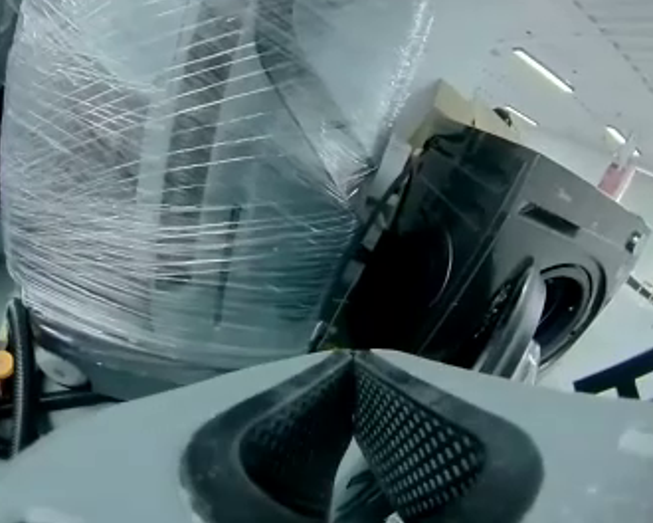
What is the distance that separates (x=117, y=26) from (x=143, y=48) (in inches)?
1.79

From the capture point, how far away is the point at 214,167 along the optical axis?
1.220ft

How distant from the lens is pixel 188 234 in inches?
16.43

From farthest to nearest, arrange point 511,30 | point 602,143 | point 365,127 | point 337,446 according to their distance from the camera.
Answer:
point 602,143
point 511,30
point 365,127
point 337,446

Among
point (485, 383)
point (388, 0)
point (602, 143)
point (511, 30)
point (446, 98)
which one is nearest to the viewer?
point (485, 383)

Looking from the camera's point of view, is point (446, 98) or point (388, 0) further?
point (446, 98)

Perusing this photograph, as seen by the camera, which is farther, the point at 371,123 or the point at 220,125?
the point at 371,123

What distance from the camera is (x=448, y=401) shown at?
78 millimetres

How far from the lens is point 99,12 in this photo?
235 mm

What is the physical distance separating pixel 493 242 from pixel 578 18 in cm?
338.0

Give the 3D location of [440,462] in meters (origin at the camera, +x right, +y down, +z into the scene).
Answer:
(0.029, 0.055, 0.073)

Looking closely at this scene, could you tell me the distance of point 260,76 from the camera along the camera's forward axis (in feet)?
1.059

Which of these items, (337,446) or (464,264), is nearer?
(337,446)

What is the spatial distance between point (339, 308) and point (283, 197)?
0.814 metres

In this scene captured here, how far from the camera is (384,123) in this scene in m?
0.475

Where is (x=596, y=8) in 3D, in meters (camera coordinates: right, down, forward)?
(2.476, -2.192, 1.471)

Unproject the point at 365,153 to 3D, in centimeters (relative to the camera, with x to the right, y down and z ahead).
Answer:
(6.3, -17.6, 46.4)

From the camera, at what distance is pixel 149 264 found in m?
0.431

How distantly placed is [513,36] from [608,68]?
1.307 metres

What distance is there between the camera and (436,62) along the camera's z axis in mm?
1501

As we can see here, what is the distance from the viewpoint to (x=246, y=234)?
1.447 feet

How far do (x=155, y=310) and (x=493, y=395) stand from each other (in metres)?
0.525

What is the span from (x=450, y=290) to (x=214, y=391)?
2.102 feet
